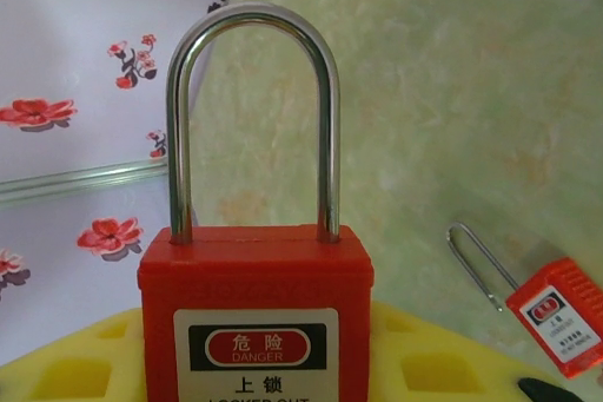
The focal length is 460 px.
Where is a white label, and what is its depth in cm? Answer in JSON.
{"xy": [257, 369], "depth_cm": 7.5}
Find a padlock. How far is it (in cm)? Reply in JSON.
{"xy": [561, 305], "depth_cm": 22.6}
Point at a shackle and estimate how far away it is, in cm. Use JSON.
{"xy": [236, 15], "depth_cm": 8.2}
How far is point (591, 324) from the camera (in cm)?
21.5
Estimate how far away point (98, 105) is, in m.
0.72
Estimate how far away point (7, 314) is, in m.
0.74
